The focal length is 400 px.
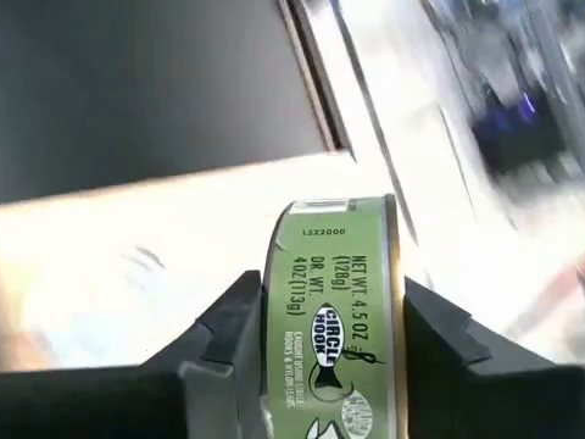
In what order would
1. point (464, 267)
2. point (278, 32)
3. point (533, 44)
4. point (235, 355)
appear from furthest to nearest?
point (533, 44)
point (464, 267)
point (278, 32)
point (235, 355)

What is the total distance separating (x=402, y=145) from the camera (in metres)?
2.204

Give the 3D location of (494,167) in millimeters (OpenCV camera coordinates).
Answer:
(1421, -365, 2788)

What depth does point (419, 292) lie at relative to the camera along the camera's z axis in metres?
0.089

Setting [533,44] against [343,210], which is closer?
[343,210]

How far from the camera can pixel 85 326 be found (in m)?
0.287

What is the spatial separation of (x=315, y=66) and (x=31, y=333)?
48.4 centimetres

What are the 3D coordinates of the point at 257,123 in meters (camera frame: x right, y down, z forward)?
(-0.043, -0.119, 0.494)

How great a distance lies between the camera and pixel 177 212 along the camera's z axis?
0.351 m

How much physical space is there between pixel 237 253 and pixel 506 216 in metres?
2.741

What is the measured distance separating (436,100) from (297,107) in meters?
2.288

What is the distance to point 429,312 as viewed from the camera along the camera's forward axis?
7.8 centimetres

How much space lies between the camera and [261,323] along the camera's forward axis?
0.085 metres

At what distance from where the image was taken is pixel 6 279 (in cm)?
26.5

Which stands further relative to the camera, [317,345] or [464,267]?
[464,267]

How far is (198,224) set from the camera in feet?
1.182

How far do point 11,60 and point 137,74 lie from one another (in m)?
0.110

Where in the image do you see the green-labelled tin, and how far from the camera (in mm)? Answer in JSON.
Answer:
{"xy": [332, 322], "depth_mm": 83}
